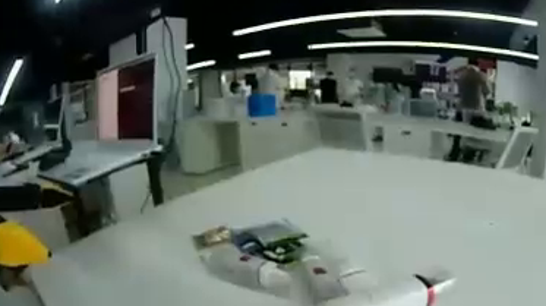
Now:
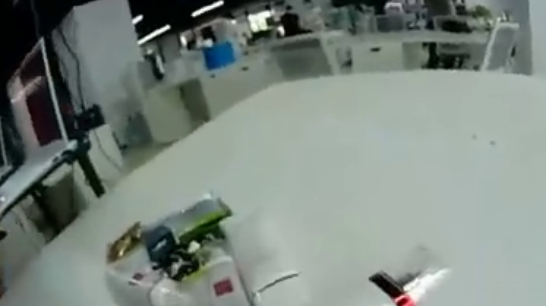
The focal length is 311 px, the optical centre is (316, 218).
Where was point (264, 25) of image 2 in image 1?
[302, 84]
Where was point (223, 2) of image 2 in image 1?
[270, 52]
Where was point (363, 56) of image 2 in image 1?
[394, 137]
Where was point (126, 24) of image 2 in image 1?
[181, 48]
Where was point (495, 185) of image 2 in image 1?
[487, 248]
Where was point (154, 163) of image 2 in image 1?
[222, 186]
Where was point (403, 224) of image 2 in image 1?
[426, 261]
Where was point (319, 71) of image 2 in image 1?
[356, 143]
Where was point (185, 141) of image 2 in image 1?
[249, 175]
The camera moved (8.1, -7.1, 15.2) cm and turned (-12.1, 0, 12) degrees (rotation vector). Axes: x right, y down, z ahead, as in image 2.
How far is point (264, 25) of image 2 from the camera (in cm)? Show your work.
Same point in image 1: (302, 84)
Lens distortion: too large to triangulate
Depth by eye ≈ 443.8 cm
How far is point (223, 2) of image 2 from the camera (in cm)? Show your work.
Same point in image 1: (270, 52)
Lens distortion: too large to triangulate
Depth by eye ≈ 417.3 cm
